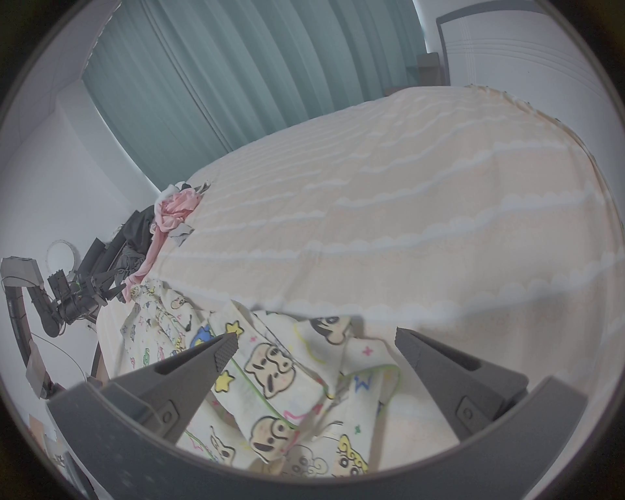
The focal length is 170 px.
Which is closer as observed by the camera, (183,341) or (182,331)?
(183,341)

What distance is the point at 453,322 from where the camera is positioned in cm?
10.1

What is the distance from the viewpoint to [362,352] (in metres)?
0.117

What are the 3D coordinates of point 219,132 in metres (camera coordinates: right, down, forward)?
(-0.840, -1.062, 1.206)

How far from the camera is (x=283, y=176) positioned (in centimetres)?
41.3

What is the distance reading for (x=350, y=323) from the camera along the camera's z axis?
13.7 cm

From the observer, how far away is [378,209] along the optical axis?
0.207 metres

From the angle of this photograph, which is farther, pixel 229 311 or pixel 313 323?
pixel 229 311

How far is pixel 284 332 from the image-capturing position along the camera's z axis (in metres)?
0.141

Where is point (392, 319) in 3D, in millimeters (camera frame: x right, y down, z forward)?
(70, 61, 133)

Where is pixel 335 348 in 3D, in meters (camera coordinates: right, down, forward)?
(0.018, 0.077, 0.121)

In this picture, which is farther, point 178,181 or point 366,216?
point 178,181

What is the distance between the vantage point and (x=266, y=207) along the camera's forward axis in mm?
343

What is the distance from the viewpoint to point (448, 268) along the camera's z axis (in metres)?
0.123

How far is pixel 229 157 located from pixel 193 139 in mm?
835

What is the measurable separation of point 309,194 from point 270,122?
1.274 m

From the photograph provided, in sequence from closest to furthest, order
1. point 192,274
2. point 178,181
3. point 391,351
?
1. point 391,351
2. point 192,274
3. point 178,181

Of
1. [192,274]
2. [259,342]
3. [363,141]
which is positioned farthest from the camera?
[363,141]

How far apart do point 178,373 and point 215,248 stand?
0.331 meters

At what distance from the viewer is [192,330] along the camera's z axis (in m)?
0.178

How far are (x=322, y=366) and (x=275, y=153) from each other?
2.269ft

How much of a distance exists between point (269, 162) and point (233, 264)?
0.425 meters

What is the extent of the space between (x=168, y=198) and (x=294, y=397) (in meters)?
0.807
